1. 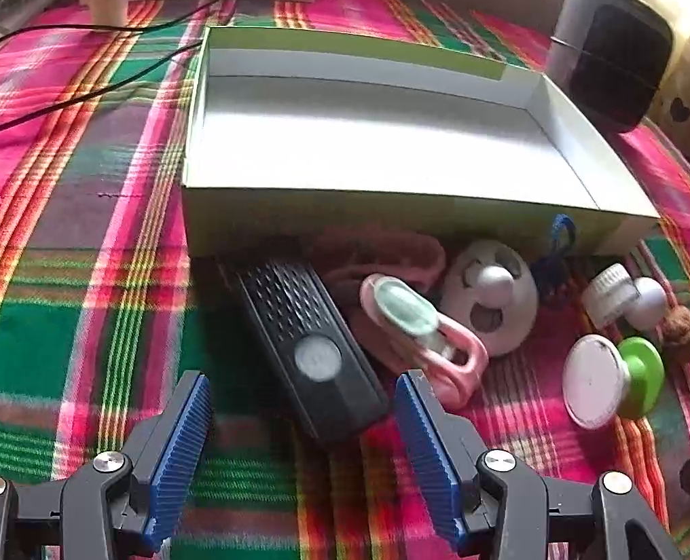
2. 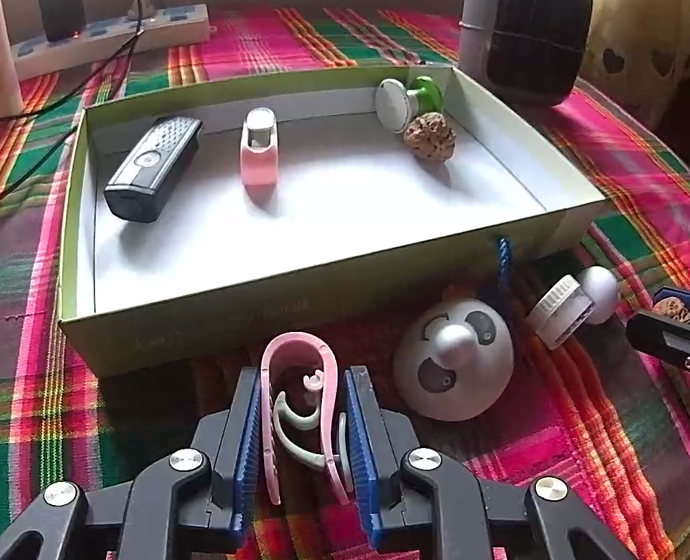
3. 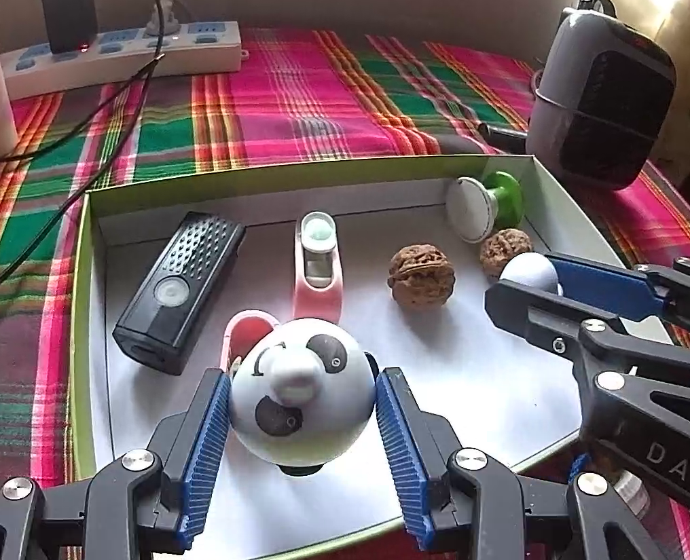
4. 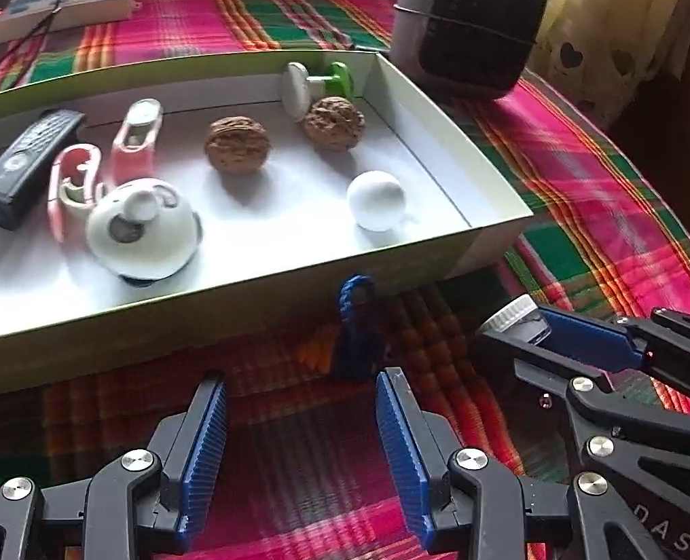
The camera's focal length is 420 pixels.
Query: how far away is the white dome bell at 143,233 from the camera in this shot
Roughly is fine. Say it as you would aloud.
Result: Thirteen centimetres.
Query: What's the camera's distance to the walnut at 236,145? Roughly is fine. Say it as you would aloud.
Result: Seventeen centimetres.
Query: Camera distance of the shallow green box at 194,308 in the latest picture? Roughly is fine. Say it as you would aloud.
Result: Eleven centimetres.
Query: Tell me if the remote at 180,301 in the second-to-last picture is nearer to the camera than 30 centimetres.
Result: Yes.
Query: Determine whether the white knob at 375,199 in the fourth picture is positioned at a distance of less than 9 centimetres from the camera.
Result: No.
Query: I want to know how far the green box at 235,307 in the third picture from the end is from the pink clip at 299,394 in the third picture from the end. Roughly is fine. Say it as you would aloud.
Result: Three centimetres.
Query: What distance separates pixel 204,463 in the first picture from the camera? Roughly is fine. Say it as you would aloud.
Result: Eleven centimetres.
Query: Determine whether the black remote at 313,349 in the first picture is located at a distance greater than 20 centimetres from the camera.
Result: No.
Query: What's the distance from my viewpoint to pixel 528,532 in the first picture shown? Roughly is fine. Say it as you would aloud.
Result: Six centimetres.
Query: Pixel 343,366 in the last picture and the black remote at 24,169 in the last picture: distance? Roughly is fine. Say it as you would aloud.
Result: Fifteen centimetres.
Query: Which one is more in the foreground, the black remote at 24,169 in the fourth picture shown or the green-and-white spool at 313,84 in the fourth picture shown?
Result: The black remote.
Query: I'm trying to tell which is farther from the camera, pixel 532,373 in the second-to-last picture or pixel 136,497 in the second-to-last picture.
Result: Pixel 532,373 in the second-to-last picture.
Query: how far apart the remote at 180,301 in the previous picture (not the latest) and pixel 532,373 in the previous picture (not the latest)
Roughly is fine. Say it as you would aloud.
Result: Fifteen centimetres.
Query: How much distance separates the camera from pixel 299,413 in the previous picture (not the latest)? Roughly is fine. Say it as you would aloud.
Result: Eleven centimetres.
